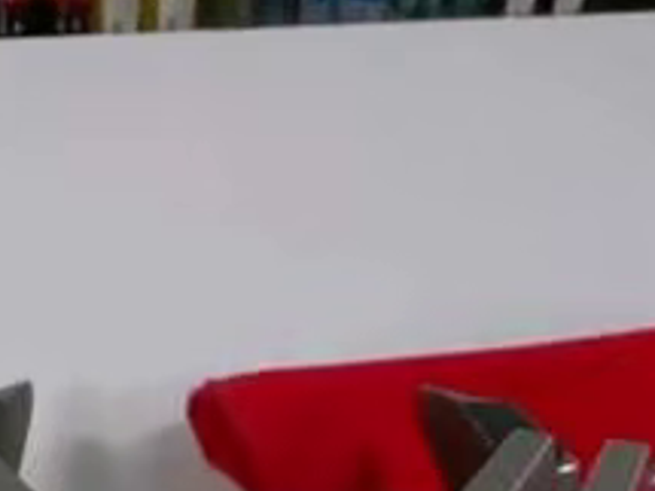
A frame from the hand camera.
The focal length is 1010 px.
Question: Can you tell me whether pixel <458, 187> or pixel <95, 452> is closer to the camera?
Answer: pixel <95, 452>

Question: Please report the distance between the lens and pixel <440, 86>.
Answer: 0.412 m

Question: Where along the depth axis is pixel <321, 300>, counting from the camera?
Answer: 0.298 m

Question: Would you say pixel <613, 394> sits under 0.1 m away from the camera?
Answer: no

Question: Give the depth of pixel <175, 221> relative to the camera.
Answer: 0.317 m

